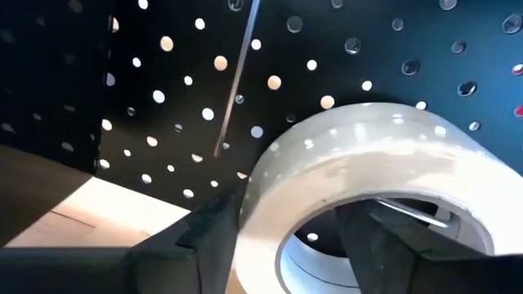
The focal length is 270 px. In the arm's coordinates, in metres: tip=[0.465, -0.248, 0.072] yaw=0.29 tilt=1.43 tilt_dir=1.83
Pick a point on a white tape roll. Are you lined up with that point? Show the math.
White tape roll: pixel (368, 149)
Going straight down, the gripper lands at: (288, 192)
Gap right in the picture ≈ 0.014 m
Gap up in the picture ≈ -0.018 m (measured in the arm's xy plane; from this camera angle, the point appears above the landing spot)
Picture right, in the arm's axes = (cos(yaw), sin(yaw)) = (cos(0.29), sin(0.29)) = (0.958, 0.286)
Picture up, in the arm's axes = (-sin(yaw), cos(yaw)) = (-0.286, 0.958)
Move = gap right × picture right + gap up × picture up = 0.014 × (0.958, 0.286) + (-0.018) × (-0.286, 0.958) = (0.019, -0.013) m
Goal = tip + move = (0.465, -0.248) + (0.019, -0.013) = (0.484, -0.261) m
Distance to move = √(0.019² + (-0.013)²) = 0.023 m
Lined up (within 0.02 m)? 0.023 ≥ 0.02, so no
